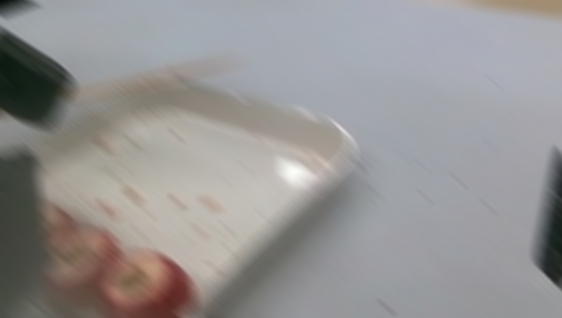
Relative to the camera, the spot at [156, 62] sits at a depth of 38.8 centimeters.
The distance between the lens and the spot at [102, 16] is 49.8 centimeters.
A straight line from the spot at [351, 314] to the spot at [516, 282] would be 5.8 centimeters long.
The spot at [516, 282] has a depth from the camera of 19.2 centimeters.
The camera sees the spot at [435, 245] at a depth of 21.0 centimeters.
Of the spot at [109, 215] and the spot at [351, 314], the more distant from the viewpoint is the spot at [109, 215].
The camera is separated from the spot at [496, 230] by 21.4 centimeters.
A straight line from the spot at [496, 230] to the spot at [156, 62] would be 26.6 centimeters long.
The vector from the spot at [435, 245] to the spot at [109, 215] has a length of 13.7 centimeters.
